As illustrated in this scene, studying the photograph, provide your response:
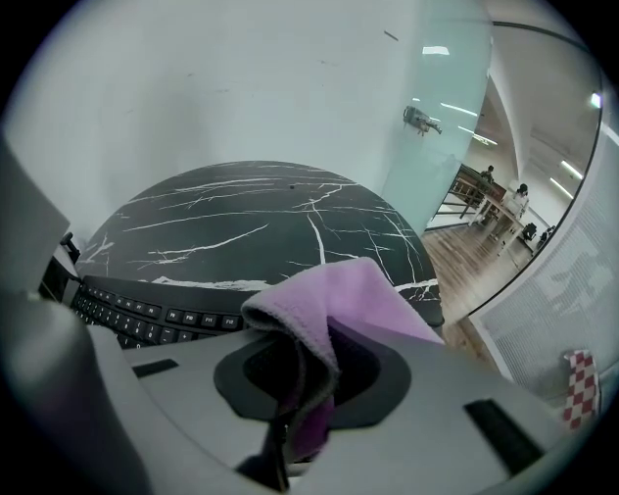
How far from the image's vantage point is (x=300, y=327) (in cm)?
7.7

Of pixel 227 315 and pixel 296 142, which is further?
pixel 296 142

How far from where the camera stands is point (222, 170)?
436 mm

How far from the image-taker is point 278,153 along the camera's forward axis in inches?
21.43

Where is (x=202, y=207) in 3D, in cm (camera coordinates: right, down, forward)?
(-22.2, -8.3, 26.3)

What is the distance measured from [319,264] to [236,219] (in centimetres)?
16.7

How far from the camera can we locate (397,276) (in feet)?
0.612

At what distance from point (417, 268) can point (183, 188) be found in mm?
571

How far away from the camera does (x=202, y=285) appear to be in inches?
5.81

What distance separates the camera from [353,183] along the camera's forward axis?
444mm

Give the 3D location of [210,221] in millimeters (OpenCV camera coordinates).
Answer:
(-177, -47, 233)

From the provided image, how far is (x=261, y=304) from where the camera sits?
0.078 meters

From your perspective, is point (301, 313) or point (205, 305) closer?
point (301, 313)

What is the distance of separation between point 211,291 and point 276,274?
0.242ft

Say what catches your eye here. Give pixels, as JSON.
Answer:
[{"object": "purple cloth", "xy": [358, 297]}]

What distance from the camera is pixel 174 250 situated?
17.7 cm

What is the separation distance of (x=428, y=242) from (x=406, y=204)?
42.88 inches

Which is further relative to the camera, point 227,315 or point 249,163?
point 249,163
